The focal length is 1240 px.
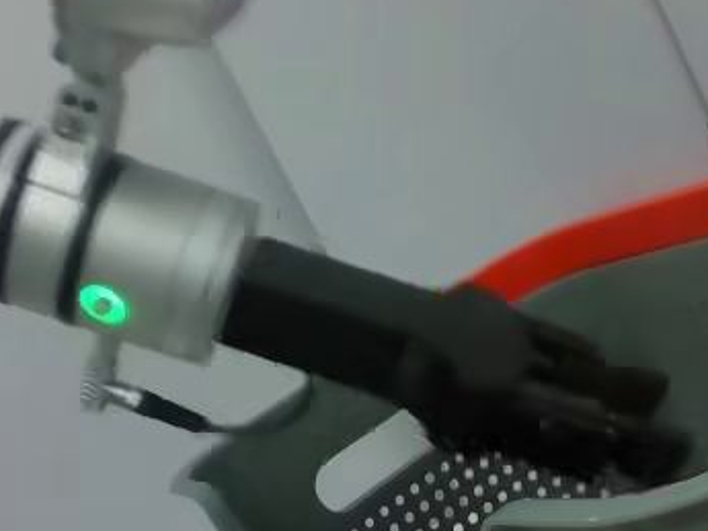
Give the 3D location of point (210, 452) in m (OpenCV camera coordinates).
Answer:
(-0.066, 0.086, 0.566)

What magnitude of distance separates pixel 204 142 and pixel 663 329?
380 mm

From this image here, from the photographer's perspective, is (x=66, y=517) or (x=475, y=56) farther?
(x=66, y=517)

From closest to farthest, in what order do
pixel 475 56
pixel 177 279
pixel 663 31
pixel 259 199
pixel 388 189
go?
pixel 177 279 → pixel 663 31 → pixel 475 56 → pixel 388 189 → pixel 259 199

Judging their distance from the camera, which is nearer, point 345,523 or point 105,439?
point 345,523

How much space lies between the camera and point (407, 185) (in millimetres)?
766

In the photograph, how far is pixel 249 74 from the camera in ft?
2.770

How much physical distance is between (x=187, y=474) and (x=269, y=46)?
35.5 centimetres

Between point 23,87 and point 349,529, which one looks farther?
point 23,87

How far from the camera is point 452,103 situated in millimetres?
698

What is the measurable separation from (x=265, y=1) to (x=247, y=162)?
13.3 centimetres

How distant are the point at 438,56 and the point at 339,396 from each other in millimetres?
204

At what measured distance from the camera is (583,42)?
1.972 feet

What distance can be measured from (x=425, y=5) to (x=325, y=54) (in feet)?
0.349

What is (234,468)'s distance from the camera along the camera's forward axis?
22.49 inches

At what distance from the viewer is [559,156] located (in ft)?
2.130

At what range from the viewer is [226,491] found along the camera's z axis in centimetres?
56.4

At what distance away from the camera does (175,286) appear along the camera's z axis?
43.0cm

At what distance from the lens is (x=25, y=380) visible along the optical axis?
2.699 feet

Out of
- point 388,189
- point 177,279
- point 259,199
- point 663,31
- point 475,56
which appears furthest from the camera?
point 259,199

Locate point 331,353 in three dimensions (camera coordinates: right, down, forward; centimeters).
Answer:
(-0.8, 3.2, 44.9)

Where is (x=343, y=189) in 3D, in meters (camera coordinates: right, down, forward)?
(-0.007, -0.050, 0.824)

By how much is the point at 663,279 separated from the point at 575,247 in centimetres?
5.6
